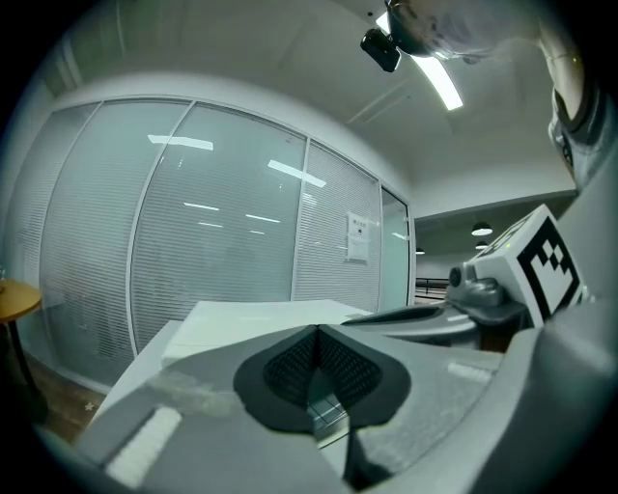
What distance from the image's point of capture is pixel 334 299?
1.198 m

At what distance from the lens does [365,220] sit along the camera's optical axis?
4.899ft

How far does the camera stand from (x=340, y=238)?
1.285m

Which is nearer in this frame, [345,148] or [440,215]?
[345,148]

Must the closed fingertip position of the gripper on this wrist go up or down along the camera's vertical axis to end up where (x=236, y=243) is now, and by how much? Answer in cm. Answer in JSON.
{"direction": "up", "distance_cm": 9.2}

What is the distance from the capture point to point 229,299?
799 millimetres

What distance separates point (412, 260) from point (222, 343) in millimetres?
2554

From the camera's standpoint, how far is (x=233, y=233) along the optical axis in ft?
2.773

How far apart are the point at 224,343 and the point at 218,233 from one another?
32.40 inches

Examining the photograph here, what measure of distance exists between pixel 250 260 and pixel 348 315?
744 millimetres

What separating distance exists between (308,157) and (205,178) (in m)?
0.873

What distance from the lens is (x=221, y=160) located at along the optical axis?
32.22 inches

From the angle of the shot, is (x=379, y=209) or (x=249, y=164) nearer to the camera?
(x=249, y=164)

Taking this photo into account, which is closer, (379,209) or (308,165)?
(308,165)

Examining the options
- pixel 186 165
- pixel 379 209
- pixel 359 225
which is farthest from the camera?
pixel 379 209

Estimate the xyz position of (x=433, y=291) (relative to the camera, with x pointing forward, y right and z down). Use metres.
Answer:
(3.112, 3.190, 1.116)

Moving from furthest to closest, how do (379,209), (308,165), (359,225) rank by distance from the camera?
(379,209) → (359,225) → (308,165)

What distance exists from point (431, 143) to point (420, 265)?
3.106 meters

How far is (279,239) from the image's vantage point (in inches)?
39.21

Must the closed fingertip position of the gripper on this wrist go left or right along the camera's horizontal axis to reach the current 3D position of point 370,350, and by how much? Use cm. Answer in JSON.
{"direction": "right", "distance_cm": 2.1}

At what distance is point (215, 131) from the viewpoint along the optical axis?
788mm

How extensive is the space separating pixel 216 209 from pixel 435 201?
9.114ft

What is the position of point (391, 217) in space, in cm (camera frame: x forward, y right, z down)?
(186.4, 110.9, -45.3)

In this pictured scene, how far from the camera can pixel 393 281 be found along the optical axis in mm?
1768

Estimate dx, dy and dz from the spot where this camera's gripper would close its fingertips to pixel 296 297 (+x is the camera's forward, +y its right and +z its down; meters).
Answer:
(0.911, -0.120, 0.295)

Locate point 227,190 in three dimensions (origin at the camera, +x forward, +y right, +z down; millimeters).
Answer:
(838, -559, -391)

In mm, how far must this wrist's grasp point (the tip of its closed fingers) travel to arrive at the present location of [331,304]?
355
